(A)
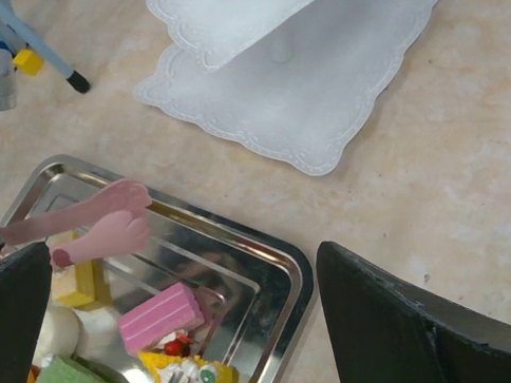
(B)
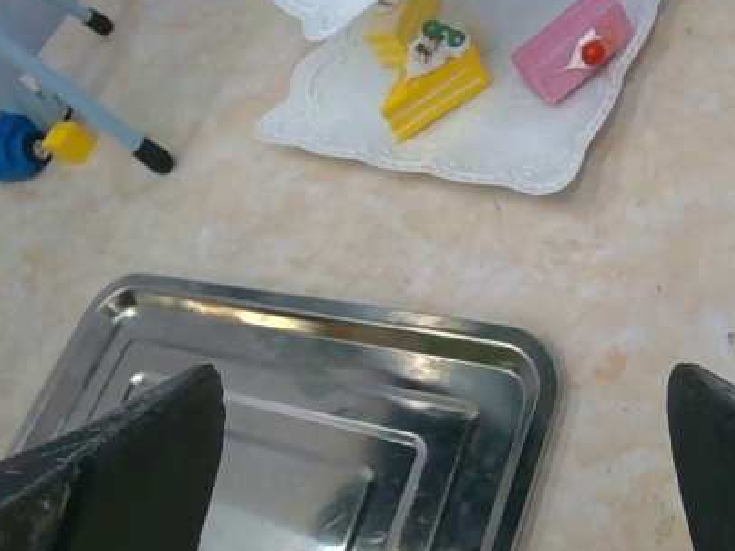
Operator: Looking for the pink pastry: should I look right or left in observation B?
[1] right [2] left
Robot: 1
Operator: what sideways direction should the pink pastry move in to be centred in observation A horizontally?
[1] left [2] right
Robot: 2
